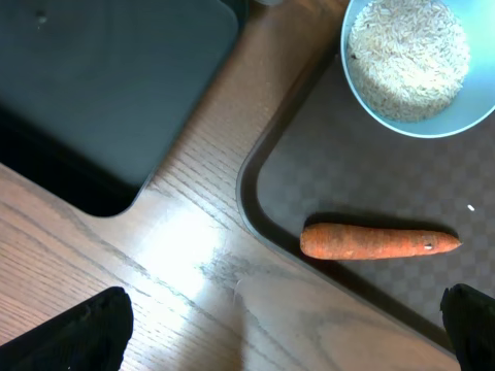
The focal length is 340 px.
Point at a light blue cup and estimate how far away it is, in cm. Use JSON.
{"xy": [492, 19], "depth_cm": 22.5}
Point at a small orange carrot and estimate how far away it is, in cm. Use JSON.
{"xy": [331, 241], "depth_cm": 25.1}
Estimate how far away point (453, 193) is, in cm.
27.7
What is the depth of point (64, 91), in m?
0.250
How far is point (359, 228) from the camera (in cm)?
26.1
